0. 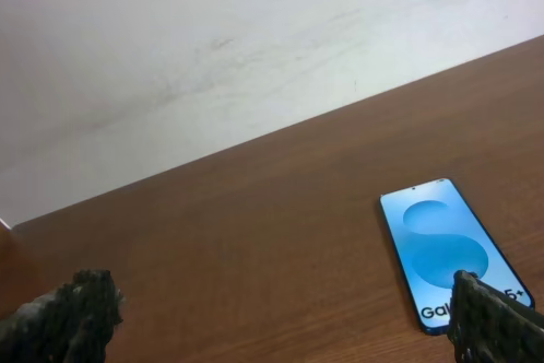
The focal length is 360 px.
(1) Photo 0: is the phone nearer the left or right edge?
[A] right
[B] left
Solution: [A]
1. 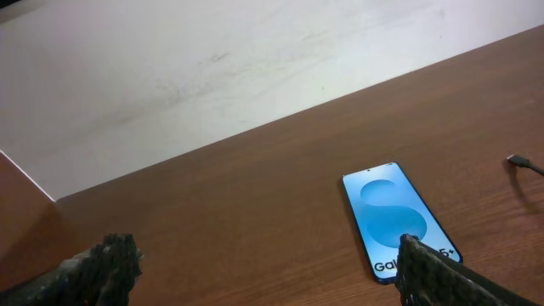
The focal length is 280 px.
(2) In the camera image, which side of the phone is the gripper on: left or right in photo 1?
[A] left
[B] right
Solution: [A]
